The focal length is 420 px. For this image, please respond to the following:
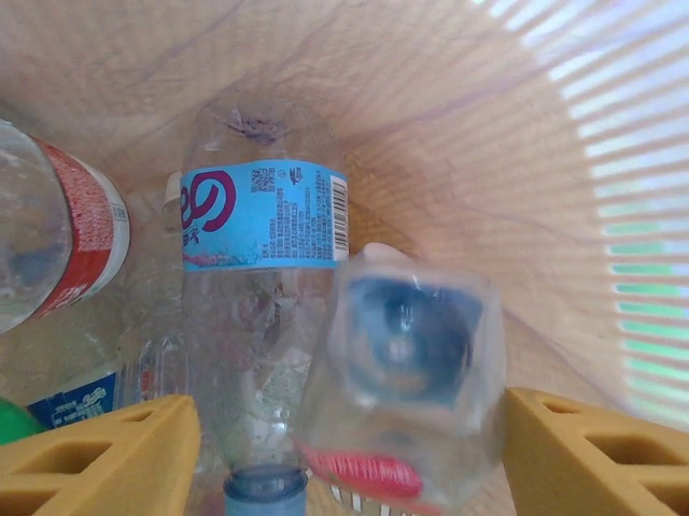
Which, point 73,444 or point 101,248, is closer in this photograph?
point 73,444

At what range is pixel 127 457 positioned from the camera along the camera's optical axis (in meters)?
0.066

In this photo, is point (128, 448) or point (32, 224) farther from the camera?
point (32, 224)

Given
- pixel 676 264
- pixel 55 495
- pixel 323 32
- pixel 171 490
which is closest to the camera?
pixel 55 495

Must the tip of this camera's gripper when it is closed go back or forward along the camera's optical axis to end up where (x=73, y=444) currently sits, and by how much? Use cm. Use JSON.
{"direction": "back", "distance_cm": 2.2}

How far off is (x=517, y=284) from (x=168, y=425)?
12.8 centimetres

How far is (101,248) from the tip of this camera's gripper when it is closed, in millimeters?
101

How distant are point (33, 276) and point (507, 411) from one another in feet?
0.401

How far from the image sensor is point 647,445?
6.8 cm

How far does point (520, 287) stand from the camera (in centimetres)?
15.6

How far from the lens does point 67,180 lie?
0.125m

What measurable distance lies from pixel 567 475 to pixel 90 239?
0.140 m

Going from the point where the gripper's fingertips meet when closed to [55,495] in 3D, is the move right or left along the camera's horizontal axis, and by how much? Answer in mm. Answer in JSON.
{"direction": "left", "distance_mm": 40}

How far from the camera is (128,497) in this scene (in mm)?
67

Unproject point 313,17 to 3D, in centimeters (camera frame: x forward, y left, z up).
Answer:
(12.4, 0.8, 7.1)

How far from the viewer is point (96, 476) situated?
60 mm

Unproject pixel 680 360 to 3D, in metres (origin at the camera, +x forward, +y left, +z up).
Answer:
(0.108, -0.089, -0.027)

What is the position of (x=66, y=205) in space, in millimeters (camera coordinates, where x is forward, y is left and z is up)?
(122, 81, 15)

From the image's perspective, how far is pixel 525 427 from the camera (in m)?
0.080

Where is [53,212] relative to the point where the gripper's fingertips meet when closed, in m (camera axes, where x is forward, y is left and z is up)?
(0.022, 0.081, 0.046)

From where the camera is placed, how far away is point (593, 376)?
0.434 ft

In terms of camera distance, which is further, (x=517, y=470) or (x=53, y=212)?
(x=53, y=212)

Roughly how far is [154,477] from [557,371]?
13.1 centimetres

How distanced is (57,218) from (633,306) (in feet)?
0.542

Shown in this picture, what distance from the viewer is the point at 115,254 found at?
0.152m

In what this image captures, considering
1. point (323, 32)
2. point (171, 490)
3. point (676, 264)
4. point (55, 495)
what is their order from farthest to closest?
point (323, 32)
point (676, 264)
point (171, 490)
point (55, 495)
